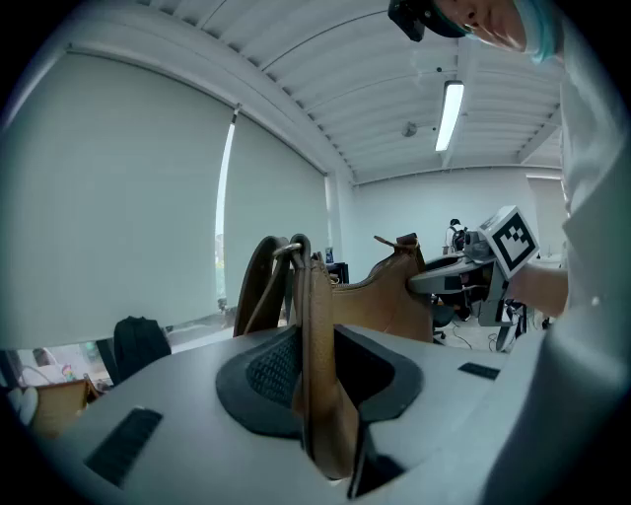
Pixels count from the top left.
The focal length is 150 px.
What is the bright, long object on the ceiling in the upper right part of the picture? It is a ceiling light.
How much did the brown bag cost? The photo can't show that.
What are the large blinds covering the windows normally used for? They are used to block sunlight and give privacy.
is point (x=384, y=153) closer than 4.6 m to the camera
Return a boolean. true
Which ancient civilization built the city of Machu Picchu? The Inca.
I'd like to know the distance between the brown leather @ (x=317, y=346) and point (x=390, y=187). 3.66 m
